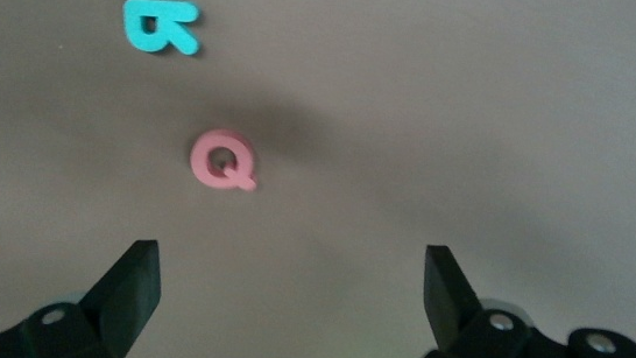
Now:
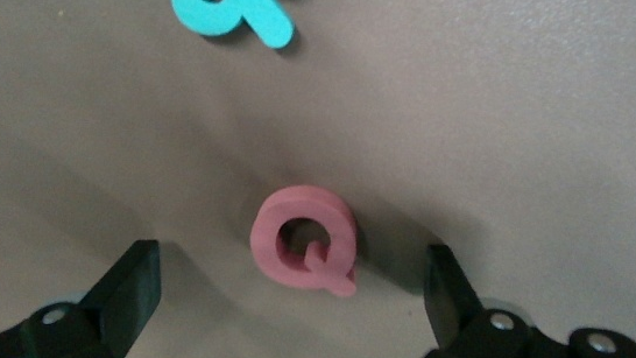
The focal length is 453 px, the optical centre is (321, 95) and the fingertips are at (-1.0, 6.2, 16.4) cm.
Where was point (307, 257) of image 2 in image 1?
[226, 170]
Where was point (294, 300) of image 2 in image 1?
[221, 194]
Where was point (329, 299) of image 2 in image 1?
[241, 191]
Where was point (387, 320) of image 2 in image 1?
[279, 201]
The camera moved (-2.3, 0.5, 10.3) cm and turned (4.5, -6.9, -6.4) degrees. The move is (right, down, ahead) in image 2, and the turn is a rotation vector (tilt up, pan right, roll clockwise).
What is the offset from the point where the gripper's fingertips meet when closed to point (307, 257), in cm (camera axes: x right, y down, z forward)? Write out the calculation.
Match in image 1: (226, 170)
Lens distortion: small
With the camera's turn undone = (226, 170) rotated by (-4.5, 6.9, 6.4) degrees = (271, 197)
Shift in y = 197 − 257 = -60 px
Pixels from centre = 197 − 95 = 102 px
Depth = (focal length × move down − pixels from centre × move ahead) ÷ shift = (453 × 0.5 − 102 × 10.3) ÷ (-60) = (226.5 − 1050.6) ÷ (-60) = -824.1 ÷ (-60) = 13.7 cm
Right of the camera = (x − centre x) × depth ÷ focal length = (307 − 321) × 13.7 ÷ 453 = -0.4 cm
Down from the camera = (y − centre y) × depth ÷ focal length = (257 − 95) × 13.7 ÷ 453 = 4.9 cm
Offset = (right, down, depth) − fingertips = (-0.4, 4.9, 13.7) − (-1.0, 6.2, 16.4) = (0.6, -1.3, -2.7) cm
Would the fingertips close on that exact spot? maybe
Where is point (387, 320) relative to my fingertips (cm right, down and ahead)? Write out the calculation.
Match in image 1: (279, 201)
Lens distortion: small
With the camera's turn undone = (279, 201) rotated by (-4.5, 6.9, 6.4) degrees = (320, 236)
Shift in y = 236 − 320 = -84 px
Pixels from centre = 236 − 95 = 141 px
Depth = (focal length × move down − pixels from centre × move ahead) ÷ shift = (453 × 0.5 − 141 × 10.3) ÷ (-84) = (226.5 − 1452.3) ÷ (-84) = -1225.8 ÷ (-84) = 14.6 cm
Right of the camera = (x − centre x) × depth ÷ focal length = (387 − 321) × 14.6 ÷ 453 = 2.1 cm
Down from the camera = (y − centre y) × depth ÷ focal length = (320 − 95) × 14.6 ÷ 453 = 7.3 cm
Offset = (right, down, depth) − fingertips = (2.1, 7.3, 14.6) − (-1.0, 6.2, 16.4) = (3.1, 1.1, -1.8) cm
Would the fingertips close on that exact spot? maybe
